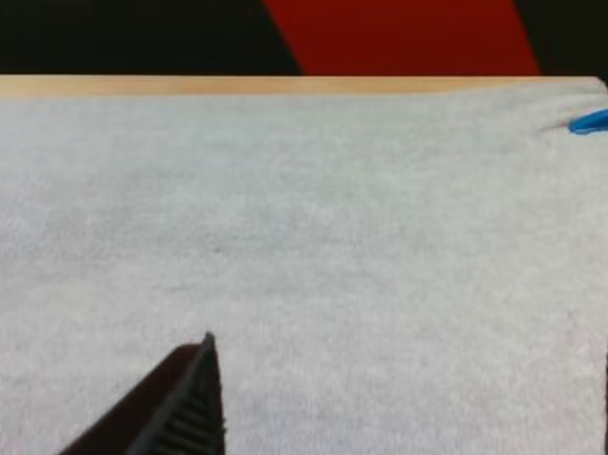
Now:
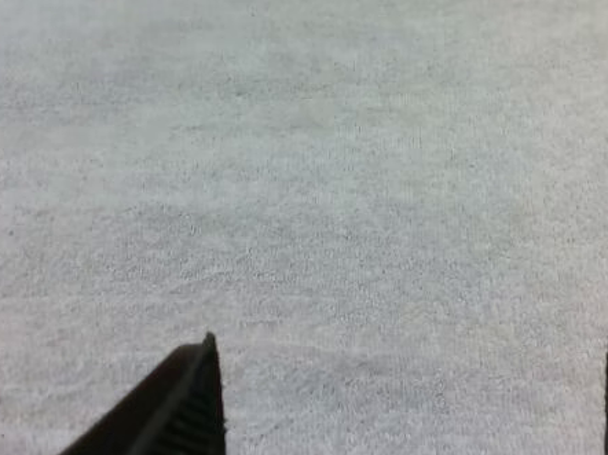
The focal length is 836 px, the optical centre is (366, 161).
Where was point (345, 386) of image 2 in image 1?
out of view
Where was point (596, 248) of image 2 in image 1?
[558, 437]
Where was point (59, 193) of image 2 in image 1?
[38, 359]
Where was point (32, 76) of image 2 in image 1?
[15, 224]
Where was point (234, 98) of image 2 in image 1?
[213, 256]
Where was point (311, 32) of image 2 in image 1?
[289, 184]
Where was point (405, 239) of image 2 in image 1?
[375, 422]
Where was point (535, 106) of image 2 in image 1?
[503, 275]
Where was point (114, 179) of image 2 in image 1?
[93, 345]
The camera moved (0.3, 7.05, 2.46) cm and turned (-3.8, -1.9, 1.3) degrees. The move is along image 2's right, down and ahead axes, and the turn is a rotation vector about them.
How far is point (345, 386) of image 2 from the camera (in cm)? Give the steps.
In image 1: out of view, so can't triangulate
Estimated depth ≈ 38.1 cm
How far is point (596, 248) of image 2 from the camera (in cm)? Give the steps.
In image 1: (558, 437)
Lens distortion: small
Without the rotation = (558, 437) rotated by (3.8, 1.9, -1.3) degrees = (589, 374)
Parallax in y = 374 − 248 = 126 px
Pixels from centre = 374 − 161 = 213 px
Depth = (focal length × move down − pixels from centre × move ahead) / parallax = (836 × 7.05 − 213 × 2.46) / 126 = (5893.8 − 523.98) / 126 = 5369.82 / 126 = 42.6 cm
